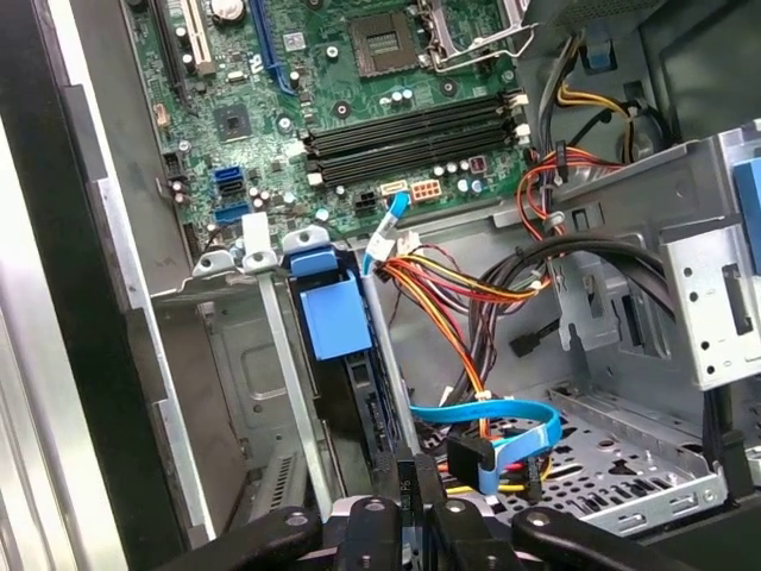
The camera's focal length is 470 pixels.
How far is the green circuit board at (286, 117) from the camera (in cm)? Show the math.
Actual size ≈ 21.6 cm
Opposite edges: (157, 131), (484, 96)
Size in pixels = √((484 − 157)² + (131 − 96)²) = 329 px
Depth = focal length × actual size / size in pixels = 470 × 21.6 / 329 = 30.9 cm
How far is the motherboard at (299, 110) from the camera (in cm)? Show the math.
Actual size ≈ 24.1 cm
Opposite edges: (156, 129), (515, 82)
Size in pixels = √((515 − 156)² + (129 − 82)²) = 362 px
Depth = focal length × actual size / size in pixels = 470 × 24.1 / 362 = 31.3 cm
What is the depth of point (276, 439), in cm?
32.1
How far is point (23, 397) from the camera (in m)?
0.309
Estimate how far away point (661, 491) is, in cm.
17.6
